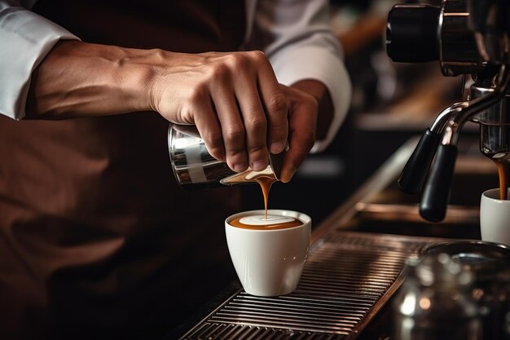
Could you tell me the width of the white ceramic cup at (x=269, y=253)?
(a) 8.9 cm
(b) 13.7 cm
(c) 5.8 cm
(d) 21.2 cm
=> a
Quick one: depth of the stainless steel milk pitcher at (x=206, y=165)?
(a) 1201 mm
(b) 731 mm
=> a
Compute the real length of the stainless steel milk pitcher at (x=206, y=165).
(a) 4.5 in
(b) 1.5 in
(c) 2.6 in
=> a
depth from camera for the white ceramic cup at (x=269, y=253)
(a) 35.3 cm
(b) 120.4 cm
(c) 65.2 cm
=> b
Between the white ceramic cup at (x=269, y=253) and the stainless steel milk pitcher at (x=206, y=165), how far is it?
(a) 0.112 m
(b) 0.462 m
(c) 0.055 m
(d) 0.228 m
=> a
